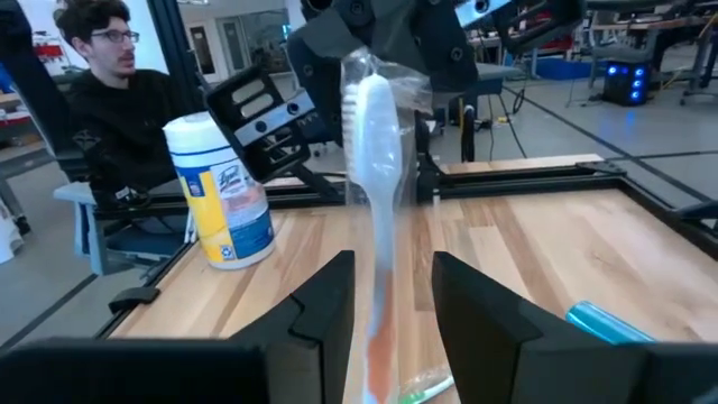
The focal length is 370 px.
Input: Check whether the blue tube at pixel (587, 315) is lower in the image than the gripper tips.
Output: Yes.
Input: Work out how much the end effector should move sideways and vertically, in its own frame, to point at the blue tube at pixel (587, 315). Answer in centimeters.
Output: To center the blue tube at pixel (587, 315) on the tool axis, the gripper moves 21.2 centimeters right and 17.1 centimeters down.
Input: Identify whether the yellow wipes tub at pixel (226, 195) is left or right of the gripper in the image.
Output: Aligning the TCP with the yellow wipes tub at pixel (226, 195) requires a shift to the left.
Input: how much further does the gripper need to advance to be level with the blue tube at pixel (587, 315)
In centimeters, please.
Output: In the gripper's forward direction, the gap from the tips to the blue tube at pixel (587, 315) measures 19.8 centimeters.
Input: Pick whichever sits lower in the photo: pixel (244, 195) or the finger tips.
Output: In the photo, the finger tips appear lower than pixel (244, 195).
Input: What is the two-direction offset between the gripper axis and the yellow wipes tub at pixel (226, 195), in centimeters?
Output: To center the yellow wipes tub at pixel (226, 195) on the tool axis, the gripper moves 18.8 centimeters left and 10.4 centimeters down.
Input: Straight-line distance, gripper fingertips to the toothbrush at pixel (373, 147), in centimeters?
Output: The toothbrush at pixel (373, 147) sits 3.6 centimeters from the gripper's fingertips.
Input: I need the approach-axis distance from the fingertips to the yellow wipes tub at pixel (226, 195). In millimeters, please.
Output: Ignoring sideways offset, the yellow wipes tub at pixel (226, 195) is ahead of the fingertips along the gripper's pointing direction by 359 millimeters.
